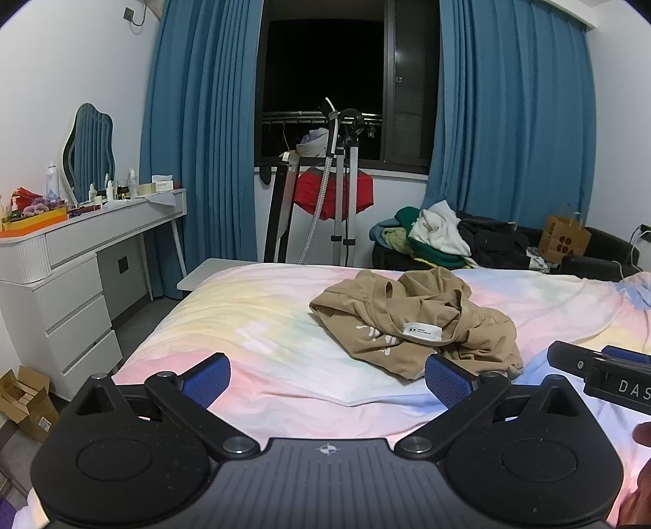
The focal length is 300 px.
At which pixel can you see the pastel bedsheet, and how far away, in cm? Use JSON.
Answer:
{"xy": [261, 326], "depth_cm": 48.9}

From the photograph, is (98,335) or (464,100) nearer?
(98,335)

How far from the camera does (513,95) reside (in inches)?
54.40

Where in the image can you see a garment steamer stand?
(340, 191)

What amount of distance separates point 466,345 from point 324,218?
1.23 metres

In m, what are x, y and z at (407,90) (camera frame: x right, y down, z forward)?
(0.553, -1.304, 1.680)

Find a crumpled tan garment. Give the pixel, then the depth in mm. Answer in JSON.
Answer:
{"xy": [419, 322], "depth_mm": 459}

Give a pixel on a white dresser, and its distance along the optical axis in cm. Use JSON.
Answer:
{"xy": [77, 261], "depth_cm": 84.1}

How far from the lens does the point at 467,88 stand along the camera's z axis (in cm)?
141.2

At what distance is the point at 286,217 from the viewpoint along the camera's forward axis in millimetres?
1345

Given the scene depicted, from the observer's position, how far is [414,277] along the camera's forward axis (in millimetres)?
590

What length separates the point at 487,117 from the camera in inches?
57.79

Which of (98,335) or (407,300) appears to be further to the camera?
(98,335)

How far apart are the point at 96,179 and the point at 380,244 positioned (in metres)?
1.79

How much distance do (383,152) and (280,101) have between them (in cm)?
87.8

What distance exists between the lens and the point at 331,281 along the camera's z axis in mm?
641

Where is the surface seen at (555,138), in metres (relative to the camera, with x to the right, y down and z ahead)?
(1.592, -1.002, 1.440)

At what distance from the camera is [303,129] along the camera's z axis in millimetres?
2106

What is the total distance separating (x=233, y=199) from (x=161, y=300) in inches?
36.86

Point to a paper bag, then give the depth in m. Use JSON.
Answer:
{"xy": [564, 240], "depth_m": 1.465}

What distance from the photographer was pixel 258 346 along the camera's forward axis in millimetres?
443

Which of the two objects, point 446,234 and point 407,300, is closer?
point 407,300
